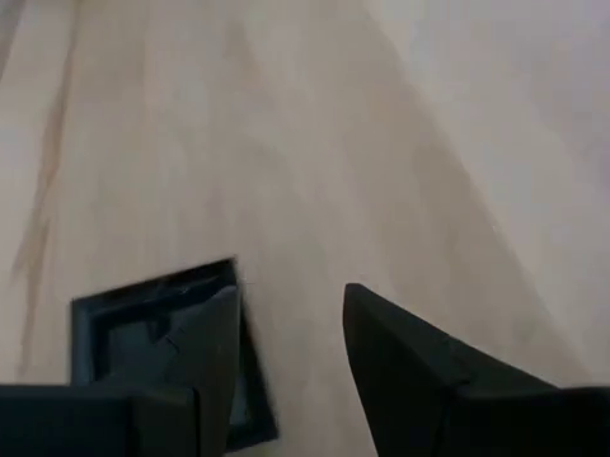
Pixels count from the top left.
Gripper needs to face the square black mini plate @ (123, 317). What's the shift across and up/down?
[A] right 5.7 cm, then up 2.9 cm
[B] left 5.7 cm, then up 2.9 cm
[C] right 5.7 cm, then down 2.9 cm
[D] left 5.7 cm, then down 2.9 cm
[D] left 5.7 cm, then down 2.9 cm
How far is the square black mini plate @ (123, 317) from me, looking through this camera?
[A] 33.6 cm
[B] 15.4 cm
[B] 15.4 cm
